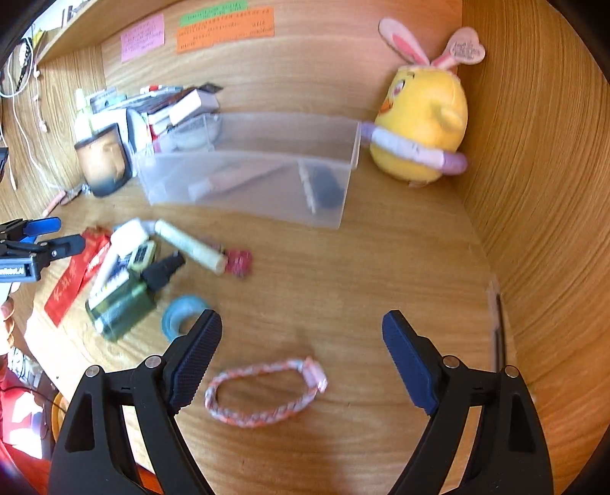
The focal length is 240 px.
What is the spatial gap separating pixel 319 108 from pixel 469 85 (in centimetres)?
26.6

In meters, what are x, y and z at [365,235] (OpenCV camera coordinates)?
(0.065, -0.017, 0.230)

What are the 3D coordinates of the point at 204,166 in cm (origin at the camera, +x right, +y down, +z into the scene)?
(-9.7, -8.8, 21.3)

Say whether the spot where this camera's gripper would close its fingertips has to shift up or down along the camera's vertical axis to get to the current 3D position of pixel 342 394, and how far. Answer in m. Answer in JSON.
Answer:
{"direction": "down", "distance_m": 0.053}

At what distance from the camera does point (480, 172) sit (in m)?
0.227

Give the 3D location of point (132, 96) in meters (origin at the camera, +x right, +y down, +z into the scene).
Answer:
(-0.410, -0.383, 0.366)

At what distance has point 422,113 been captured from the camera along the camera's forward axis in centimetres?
21.1

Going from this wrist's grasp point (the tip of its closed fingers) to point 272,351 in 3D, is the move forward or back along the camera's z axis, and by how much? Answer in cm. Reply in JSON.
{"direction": "forward", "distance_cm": 2.1}

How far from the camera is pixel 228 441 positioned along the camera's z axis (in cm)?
10.4

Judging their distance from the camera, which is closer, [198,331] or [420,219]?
[198,331]

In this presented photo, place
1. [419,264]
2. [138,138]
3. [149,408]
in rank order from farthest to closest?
[138,138], [419,264], [149,408]

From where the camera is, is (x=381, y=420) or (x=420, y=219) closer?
(x=381, y=420)

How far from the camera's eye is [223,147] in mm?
360

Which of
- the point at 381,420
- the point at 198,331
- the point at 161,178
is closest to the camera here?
the point at 198,331

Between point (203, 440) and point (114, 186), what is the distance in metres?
0.404

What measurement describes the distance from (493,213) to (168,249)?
36.0 cm

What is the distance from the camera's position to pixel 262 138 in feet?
1.099

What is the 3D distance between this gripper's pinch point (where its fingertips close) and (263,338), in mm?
45

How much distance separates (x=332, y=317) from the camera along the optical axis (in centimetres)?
16.8

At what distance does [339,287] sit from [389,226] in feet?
0.332

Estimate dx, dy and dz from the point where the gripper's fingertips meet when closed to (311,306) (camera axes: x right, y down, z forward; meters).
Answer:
(0.007, 0.004, 0.046)

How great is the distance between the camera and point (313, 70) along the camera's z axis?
31.7 cm

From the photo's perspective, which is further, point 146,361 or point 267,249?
point 267,249

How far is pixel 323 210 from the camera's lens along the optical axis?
0.222 m

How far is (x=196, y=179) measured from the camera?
9.05 inches

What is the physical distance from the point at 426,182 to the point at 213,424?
1.153 ft

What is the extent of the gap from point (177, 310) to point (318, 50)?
0.425 metres
